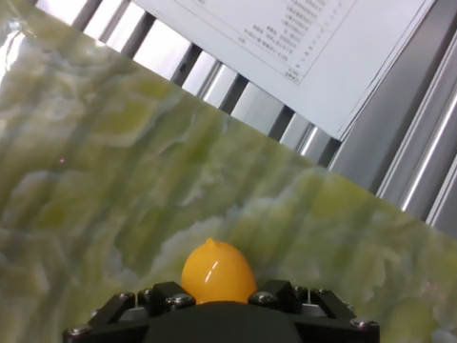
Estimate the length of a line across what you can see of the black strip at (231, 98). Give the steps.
Actual size: about 2.8 cm
Edges: (224, 111), (244, 77)
Size in pixels = sqrt((244 - 224)^2 + (111 - 77)^2) = 39 px
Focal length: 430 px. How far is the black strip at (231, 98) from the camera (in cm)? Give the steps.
Depth = focal length * actual size / size in pixels = 430 * 2.8 / 39 = 30.9 cm
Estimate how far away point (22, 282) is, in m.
0.282
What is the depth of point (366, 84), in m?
0.310
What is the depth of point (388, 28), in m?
0.315
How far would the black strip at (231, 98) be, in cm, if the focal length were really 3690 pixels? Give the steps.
Depth = focal length * actual size / size in pixels = 3690 * 2.8 / 39 = 264.9 cm
